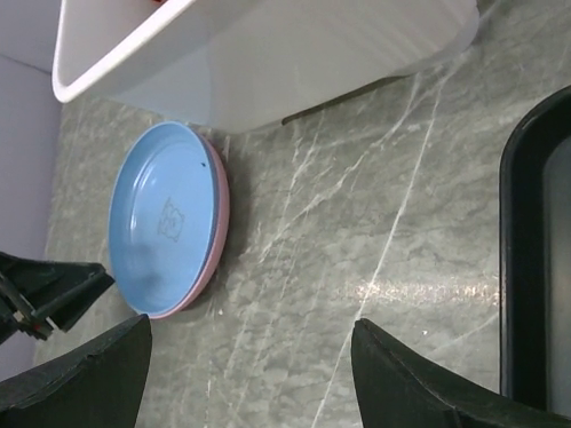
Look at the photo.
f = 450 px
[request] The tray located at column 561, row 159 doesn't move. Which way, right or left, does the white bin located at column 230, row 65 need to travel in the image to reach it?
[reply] right
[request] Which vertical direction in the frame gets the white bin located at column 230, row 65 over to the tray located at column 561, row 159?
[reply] down
